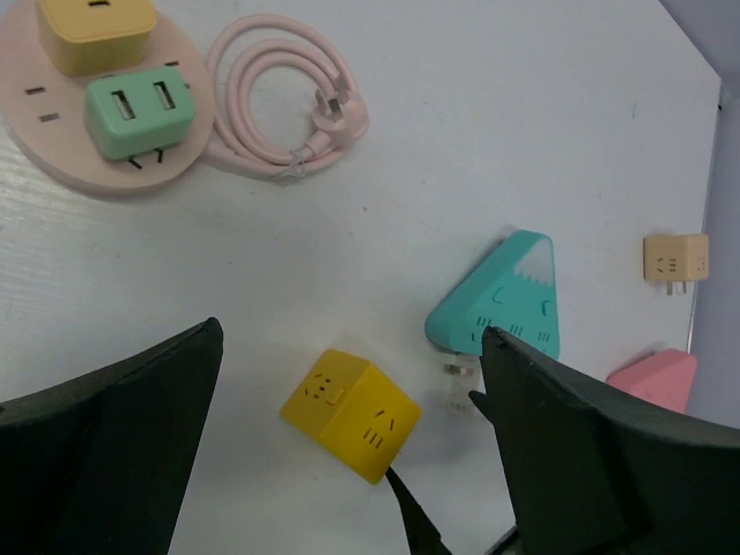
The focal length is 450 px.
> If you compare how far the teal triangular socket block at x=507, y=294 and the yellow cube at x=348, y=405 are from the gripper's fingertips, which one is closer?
The yellow cube.
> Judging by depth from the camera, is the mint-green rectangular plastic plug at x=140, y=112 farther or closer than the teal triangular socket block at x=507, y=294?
Closer.
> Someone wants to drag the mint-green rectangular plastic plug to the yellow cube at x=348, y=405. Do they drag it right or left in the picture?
Right.
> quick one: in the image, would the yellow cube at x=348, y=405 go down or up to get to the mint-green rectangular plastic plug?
Up.
